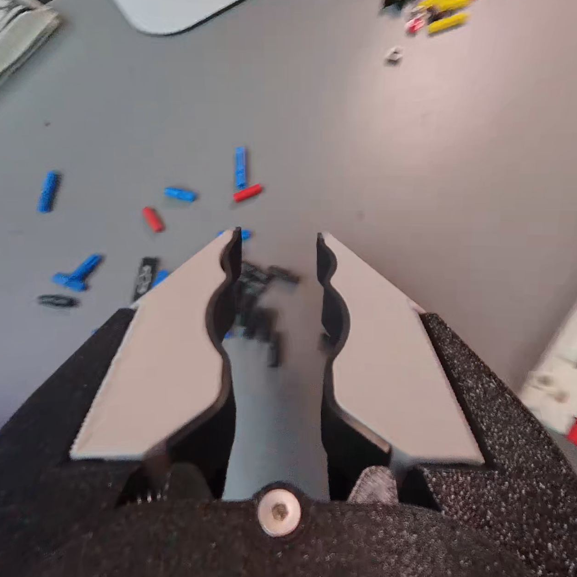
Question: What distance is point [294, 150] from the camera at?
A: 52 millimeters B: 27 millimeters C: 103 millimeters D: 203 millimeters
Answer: D: 203 millimeters

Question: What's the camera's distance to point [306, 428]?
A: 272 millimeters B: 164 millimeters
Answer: B: 164 millimeters

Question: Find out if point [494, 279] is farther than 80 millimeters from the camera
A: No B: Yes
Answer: B: Yes

